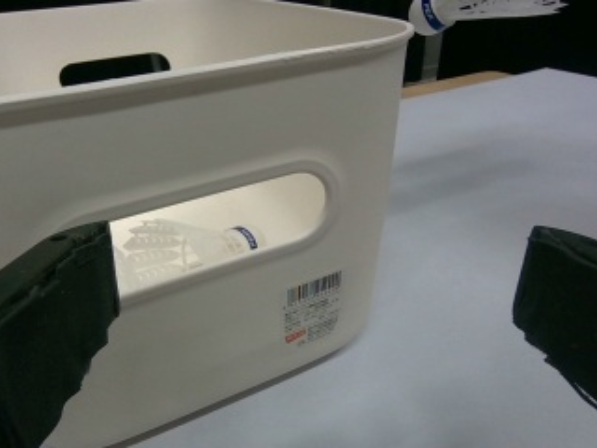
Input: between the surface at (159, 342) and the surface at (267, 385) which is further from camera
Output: the surface at (267, 385)
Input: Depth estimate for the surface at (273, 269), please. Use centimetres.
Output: 14.9 cm
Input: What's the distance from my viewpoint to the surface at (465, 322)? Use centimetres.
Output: 22.1 cm
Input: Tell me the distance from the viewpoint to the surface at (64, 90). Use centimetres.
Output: 9.0 cm
